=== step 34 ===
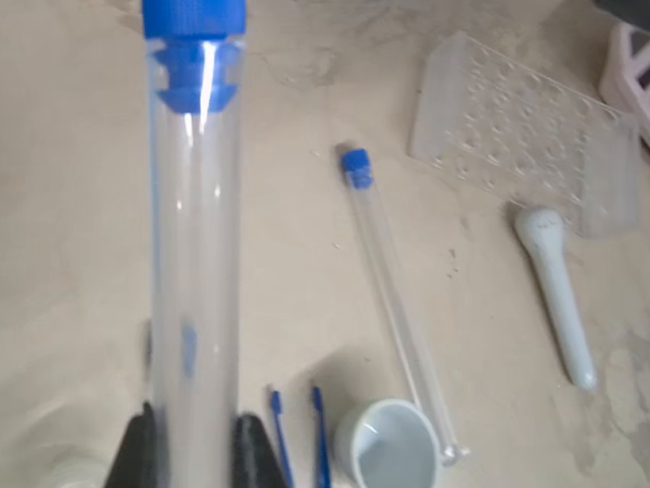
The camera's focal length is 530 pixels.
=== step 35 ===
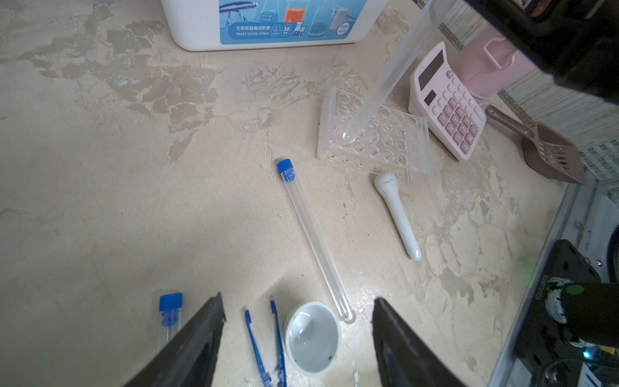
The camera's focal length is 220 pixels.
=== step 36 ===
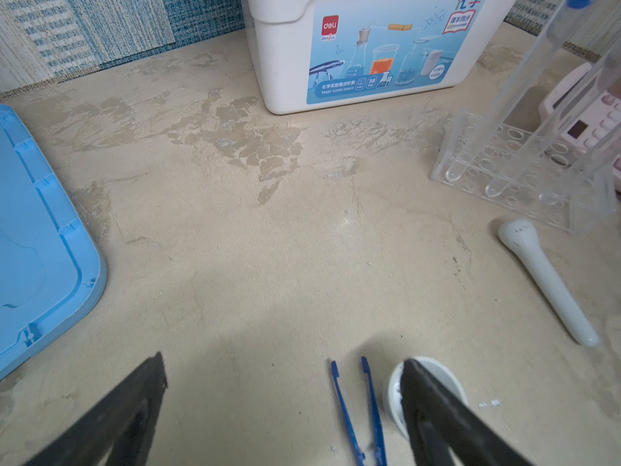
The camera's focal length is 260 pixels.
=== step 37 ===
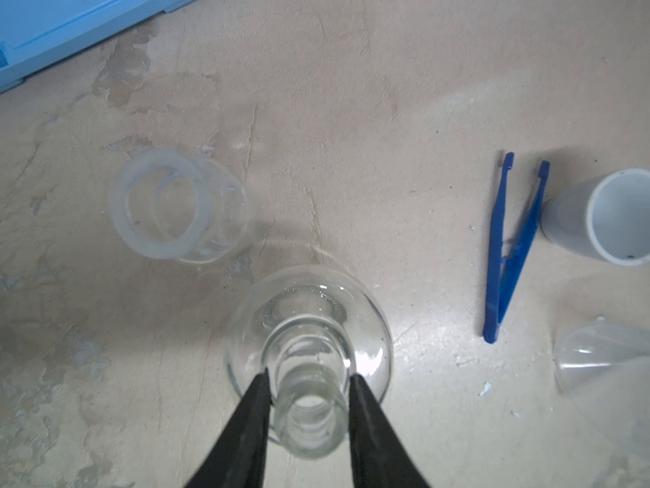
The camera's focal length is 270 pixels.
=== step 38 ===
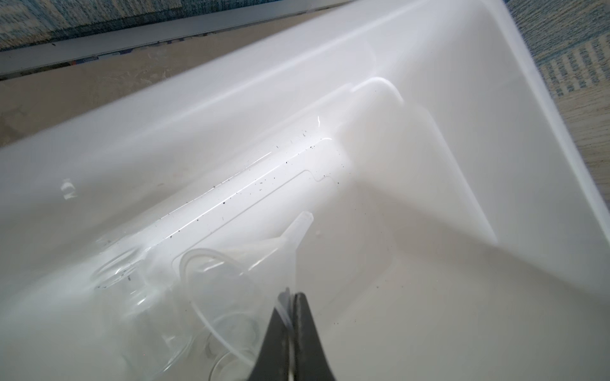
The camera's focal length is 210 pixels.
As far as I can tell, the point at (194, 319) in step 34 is 8 cm from the camera.
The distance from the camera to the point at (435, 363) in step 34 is 34 cm.
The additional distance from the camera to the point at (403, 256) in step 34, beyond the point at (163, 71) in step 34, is 27 cm.
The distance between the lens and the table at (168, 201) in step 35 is 20 cm.
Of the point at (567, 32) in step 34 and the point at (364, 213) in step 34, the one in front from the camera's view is the point at (364, 213) in step 34.
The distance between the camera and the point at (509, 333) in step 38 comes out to 16 cm.
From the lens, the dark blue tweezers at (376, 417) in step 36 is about 18 cm away.
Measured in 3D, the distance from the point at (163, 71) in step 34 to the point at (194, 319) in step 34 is 4 cm.
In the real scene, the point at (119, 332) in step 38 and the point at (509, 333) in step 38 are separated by 32 cm, point to point.
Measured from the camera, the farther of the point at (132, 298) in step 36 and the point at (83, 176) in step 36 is the point at (83, 176) in step 36.
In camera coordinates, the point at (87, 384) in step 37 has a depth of 17 cm.
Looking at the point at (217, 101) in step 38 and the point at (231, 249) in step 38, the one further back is the point at (231, 249) in step 38.
